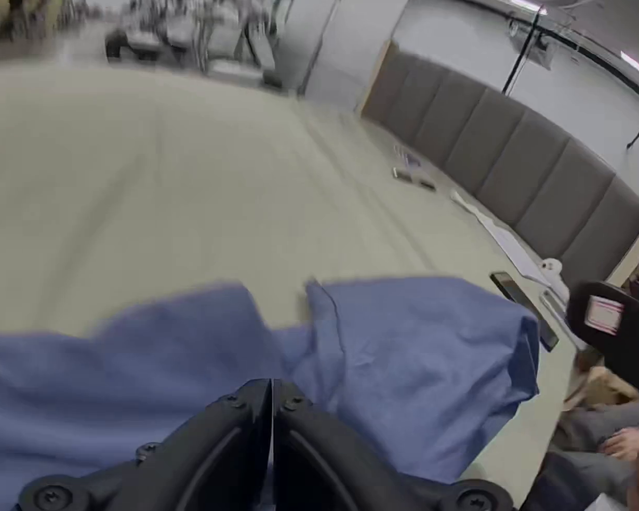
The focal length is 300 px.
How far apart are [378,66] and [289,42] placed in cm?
305.3

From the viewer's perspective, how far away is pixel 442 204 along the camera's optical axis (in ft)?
2.035

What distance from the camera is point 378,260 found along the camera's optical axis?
29.4cm

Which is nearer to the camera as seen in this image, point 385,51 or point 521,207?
point 521,207

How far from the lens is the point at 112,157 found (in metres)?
0.219

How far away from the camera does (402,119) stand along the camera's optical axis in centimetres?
102.4

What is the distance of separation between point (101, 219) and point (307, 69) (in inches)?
144.09

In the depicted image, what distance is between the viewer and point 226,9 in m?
2.579

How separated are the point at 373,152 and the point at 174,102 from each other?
0.466m

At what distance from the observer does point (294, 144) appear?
0.468 metres

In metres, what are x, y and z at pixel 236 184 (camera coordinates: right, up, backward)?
(-0.081, 0.072, -0.280)

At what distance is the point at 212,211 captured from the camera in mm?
229

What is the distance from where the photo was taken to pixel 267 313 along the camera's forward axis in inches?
6.65

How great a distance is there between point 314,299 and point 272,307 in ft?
0.103

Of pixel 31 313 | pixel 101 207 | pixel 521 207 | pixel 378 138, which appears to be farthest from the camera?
pixel 378 138

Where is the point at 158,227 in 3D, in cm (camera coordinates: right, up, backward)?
(-11.3, 2.0, -18.6)

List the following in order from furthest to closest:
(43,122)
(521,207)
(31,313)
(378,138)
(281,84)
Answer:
(281,84) > (378,138) > (521,207) > (43,122) > (31,313)

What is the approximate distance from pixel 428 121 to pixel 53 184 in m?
1.069

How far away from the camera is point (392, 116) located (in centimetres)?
106.3

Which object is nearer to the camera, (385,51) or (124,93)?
(124,93)

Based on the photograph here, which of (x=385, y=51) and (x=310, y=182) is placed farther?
(x=385, y=51)

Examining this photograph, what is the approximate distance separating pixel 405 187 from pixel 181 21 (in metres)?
4.964

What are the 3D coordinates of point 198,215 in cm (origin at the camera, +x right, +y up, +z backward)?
(-9.4, 3.2, -21.7)
